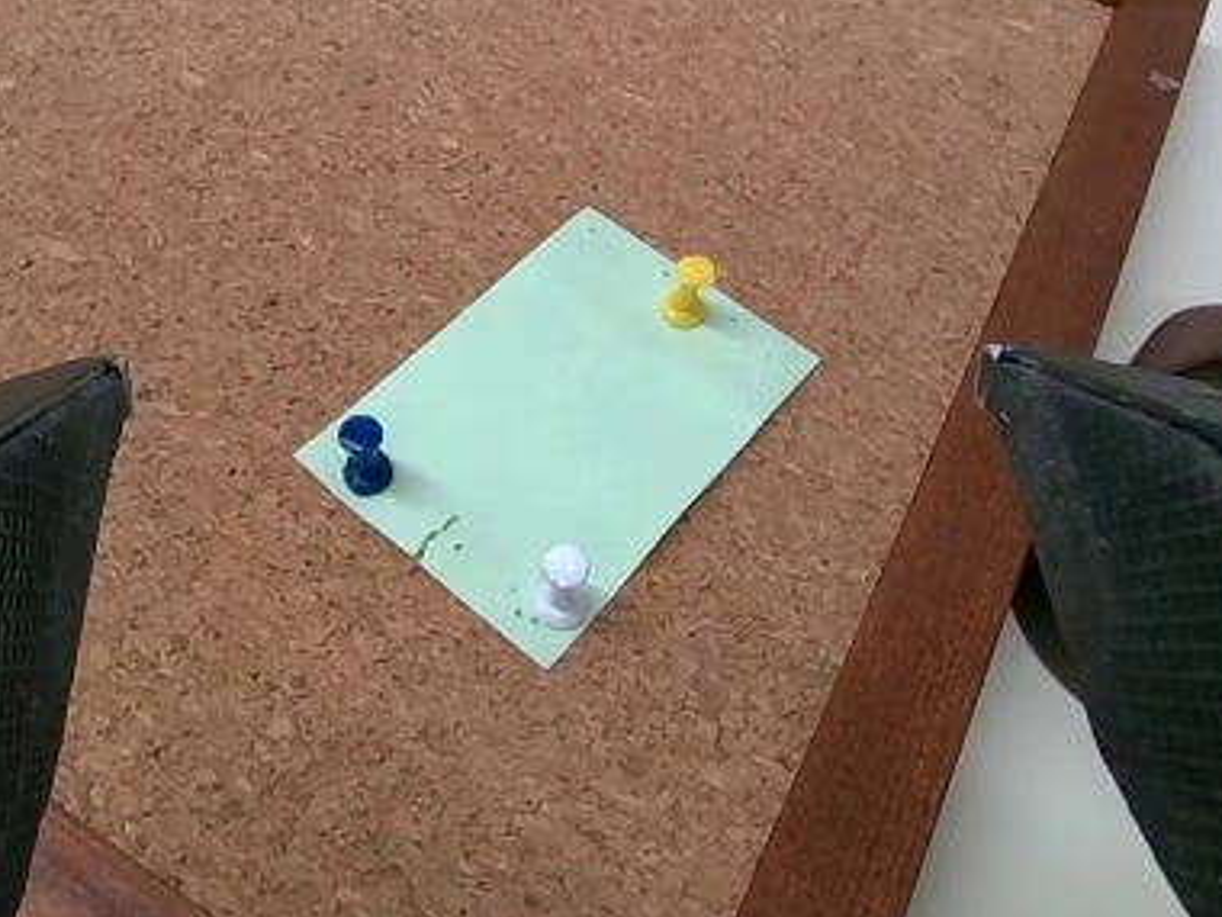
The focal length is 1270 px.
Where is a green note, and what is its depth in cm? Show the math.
Location: (567, 423)
Endpoints: (454, 318), (678, 516)
Apparent size = √((678 − 454)² + (516 − 318)²) = 299 px
Physical size ≈ 4.9 cm
Depth = focal length × physical size ÷ apparent size = 1270 × 4.9 ÷ 299 = 20.8 cm
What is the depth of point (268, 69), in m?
0.252
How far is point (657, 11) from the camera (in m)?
0.273
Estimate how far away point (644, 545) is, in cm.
18.8
